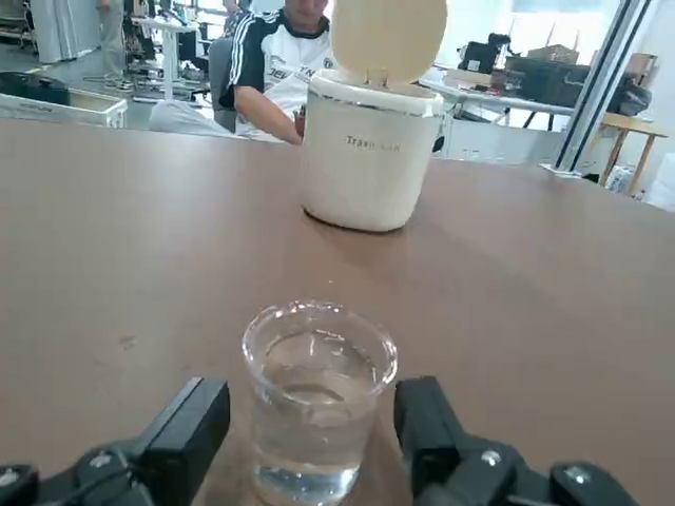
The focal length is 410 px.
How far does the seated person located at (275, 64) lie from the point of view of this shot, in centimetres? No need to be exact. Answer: Looks like 130 centimetres.
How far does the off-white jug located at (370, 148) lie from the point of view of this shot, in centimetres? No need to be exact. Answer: Looks like 37 centimetres.
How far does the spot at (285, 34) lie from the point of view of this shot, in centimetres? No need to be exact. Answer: Looks like 130 centimetres.
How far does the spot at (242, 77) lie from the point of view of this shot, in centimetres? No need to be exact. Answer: Looks like 126 centimetres.
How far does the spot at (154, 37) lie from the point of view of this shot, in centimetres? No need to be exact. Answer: Looks like 509 centimetres.
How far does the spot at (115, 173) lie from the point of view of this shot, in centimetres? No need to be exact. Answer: Looks like 45 centimetres.
